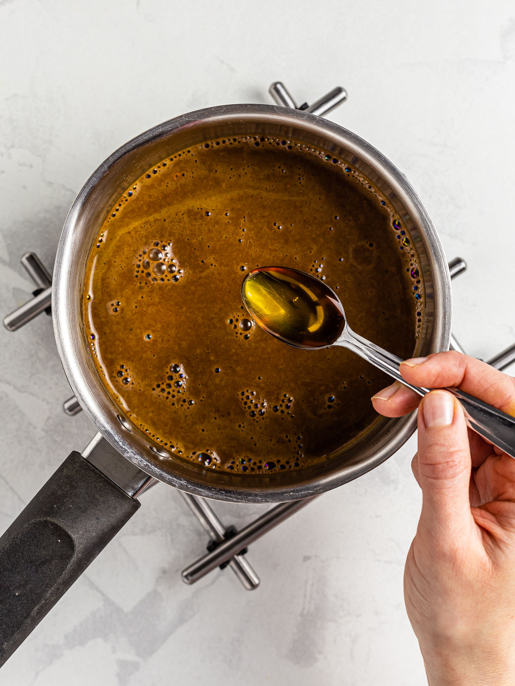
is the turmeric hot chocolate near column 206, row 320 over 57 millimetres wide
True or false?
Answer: true
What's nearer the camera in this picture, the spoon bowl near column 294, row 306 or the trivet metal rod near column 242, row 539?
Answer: spoon bowl
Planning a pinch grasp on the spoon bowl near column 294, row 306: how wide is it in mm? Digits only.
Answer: 27
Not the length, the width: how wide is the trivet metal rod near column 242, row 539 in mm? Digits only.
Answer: 7
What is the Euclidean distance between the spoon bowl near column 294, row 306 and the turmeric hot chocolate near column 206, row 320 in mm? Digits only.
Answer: 39
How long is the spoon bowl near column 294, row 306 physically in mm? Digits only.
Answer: 44
